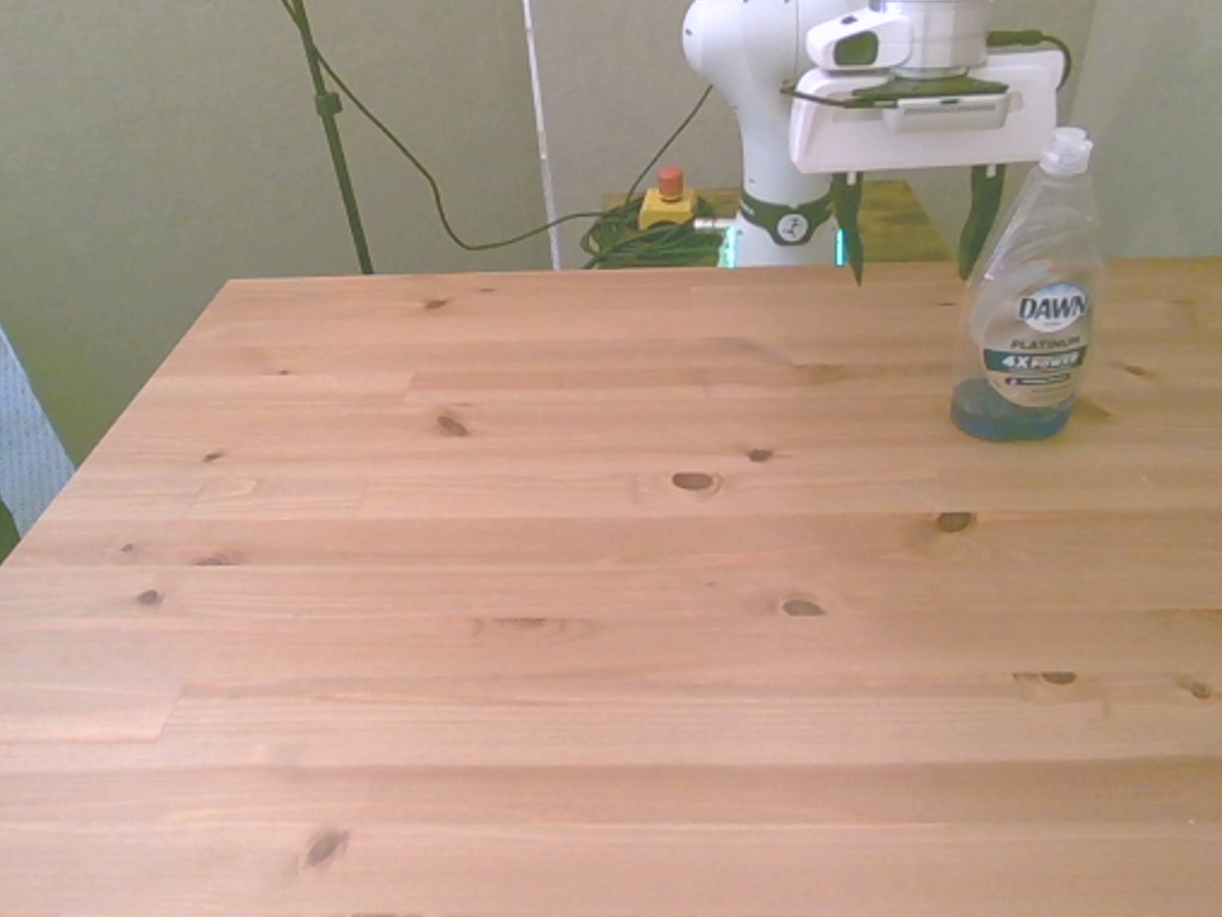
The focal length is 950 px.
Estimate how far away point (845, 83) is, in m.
0.69
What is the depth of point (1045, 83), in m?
0.69
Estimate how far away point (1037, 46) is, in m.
0.69
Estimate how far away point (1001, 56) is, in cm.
69.7
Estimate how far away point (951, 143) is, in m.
0.71
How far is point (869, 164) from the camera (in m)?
0.72
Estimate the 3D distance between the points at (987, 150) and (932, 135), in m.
0.04
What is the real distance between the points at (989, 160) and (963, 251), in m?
0.08
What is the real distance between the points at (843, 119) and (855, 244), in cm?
10.4
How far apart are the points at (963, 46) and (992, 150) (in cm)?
9.2
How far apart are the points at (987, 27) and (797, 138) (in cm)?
15.1
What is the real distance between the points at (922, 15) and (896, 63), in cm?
3.6
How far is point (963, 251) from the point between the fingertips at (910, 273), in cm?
4.5
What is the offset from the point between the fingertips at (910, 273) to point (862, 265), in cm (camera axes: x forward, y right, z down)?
-1.4, -4.3, -0.5
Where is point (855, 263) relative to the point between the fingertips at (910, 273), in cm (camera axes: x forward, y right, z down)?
-1.4, -4.9, -0.7
